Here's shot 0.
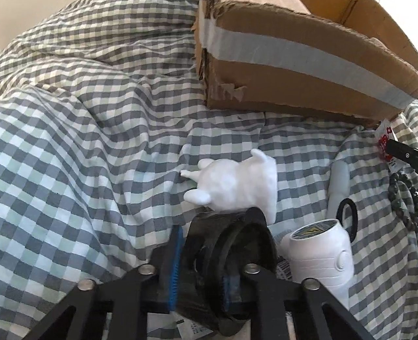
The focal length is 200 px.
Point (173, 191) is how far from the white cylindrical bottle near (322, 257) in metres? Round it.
~0.12 metres
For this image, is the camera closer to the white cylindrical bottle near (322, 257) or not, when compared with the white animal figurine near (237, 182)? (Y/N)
Y
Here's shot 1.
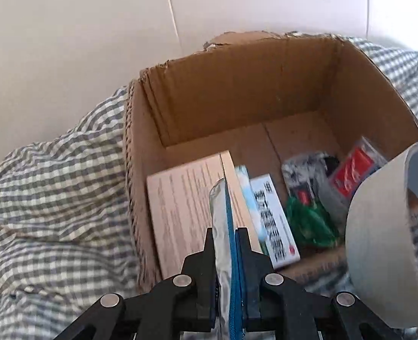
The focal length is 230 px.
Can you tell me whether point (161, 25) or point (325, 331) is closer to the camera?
Point (325, 331).
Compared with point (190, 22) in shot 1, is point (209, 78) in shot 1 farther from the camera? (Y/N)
N
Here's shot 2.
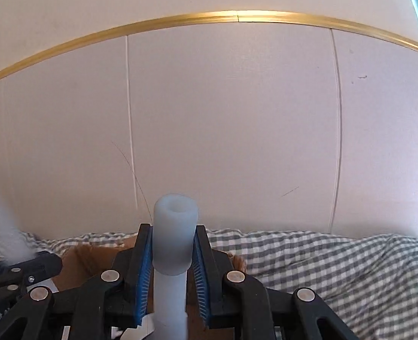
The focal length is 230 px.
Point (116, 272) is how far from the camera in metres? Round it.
About 0.08 metres.
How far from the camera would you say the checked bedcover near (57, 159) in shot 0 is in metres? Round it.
Somewhere near 0.12 metres.
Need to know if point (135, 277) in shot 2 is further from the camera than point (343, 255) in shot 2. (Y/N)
N
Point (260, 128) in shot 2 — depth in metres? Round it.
About 0.40 metres.
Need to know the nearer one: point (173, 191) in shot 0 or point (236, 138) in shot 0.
It's point (173, 191) in shot 0.
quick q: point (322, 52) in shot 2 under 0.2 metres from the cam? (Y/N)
N
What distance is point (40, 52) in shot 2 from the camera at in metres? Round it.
Roughly 0.39 metres from the viewpoint.
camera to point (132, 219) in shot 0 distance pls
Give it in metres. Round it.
The camera is 0.14 metres from point (132, 219) in shot 0.
